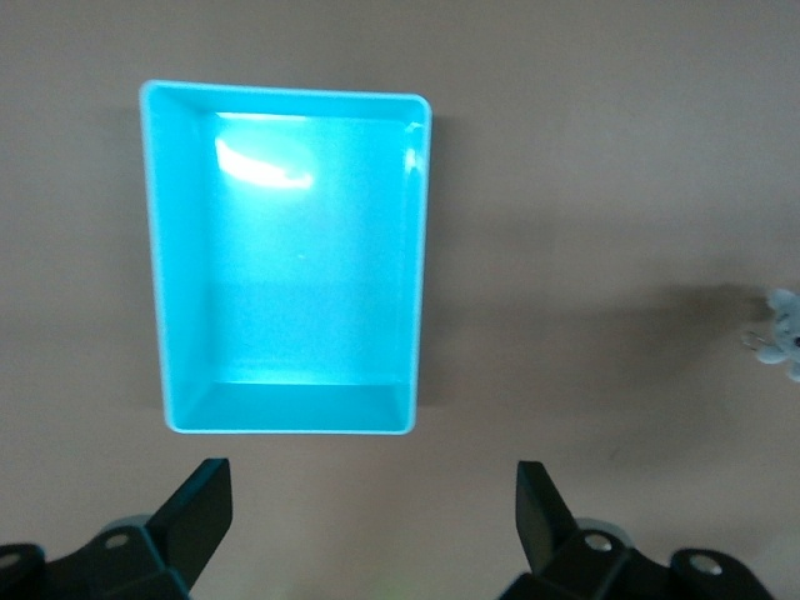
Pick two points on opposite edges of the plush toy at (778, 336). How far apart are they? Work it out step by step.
True size ~ 9.1 cm
Edges: (778, 289), (778, 363)
Apparent size = 363 - 289 = 74 px
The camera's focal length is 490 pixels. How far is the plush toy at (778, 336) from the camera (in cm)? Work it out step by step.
Distance = focal length * true size / apparent size = 490 * 9.1 / 74 = 60.3 cm
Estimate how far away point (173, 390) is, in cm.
47.4
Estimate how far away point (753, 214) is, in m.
0.567
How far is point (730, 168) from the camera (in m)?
0.552
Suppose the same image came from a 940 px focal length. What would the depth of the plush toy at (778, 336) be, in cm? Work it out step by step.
Distance = focal length * true size / apparent size = 940 * 9.1 / 74 = 115.6 cm
